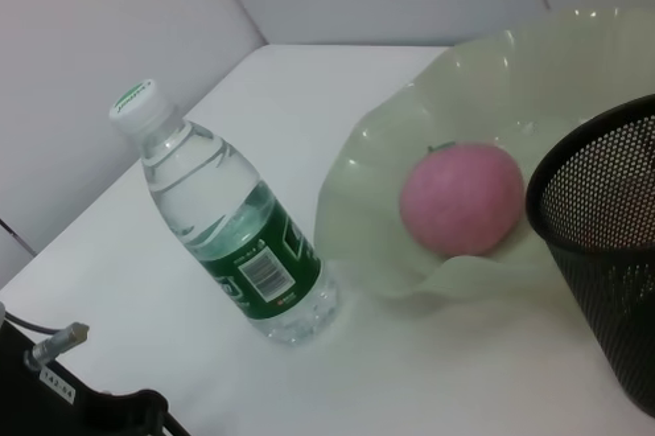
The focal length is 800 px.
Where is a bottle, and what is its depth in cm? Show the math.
Pixel: (233, 246)
Edge pixels: (126, 91), (318, 331)
Apparent span = √((318 - 126)² + (331 - 91)²) = 307 px
True span ≈ 18.0 cm
Distance = focal length · true span / apparent span = 800 · 18.0 / 307 = 46.9 cm
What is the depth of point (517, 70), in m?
0.496
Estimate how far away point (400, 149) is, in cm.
50.8
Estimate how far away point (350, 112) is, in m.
0.666
